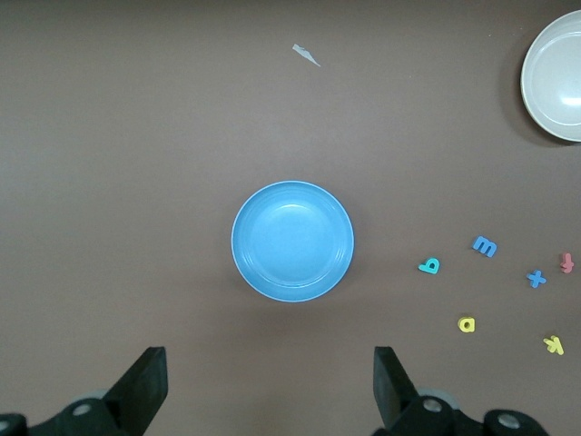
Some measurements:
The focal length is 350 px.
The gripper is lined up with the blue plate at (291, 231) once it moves 7 mm right and 10 mm up.
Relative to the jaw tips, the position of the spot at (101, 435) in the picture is lower.
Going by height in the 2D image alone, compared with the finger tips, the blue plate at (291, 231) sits higher.
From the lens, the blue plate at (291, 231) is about 586 mm away.
